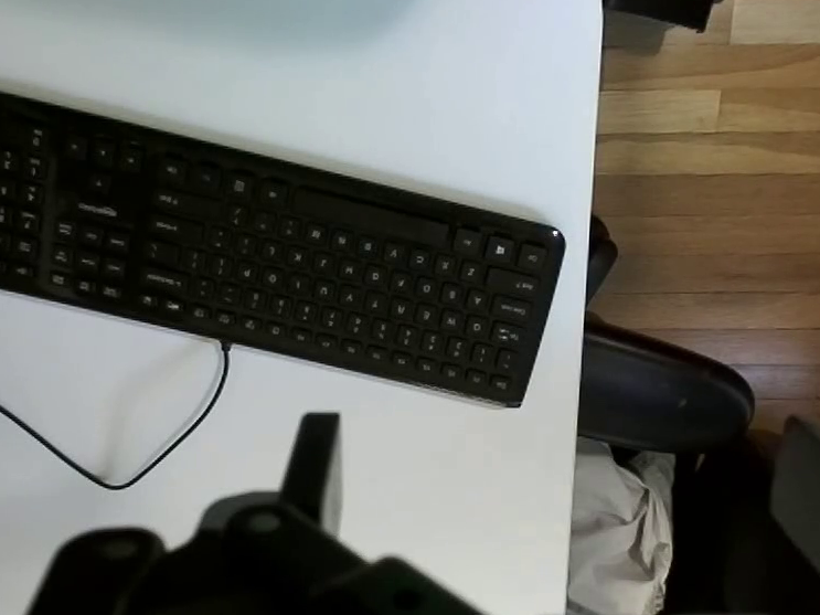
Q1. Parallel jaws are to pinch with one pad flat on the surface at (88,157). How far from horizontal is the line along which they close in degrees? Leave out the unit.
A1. 88

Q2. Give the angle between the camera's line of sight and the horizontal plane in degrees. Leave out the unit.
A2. 75

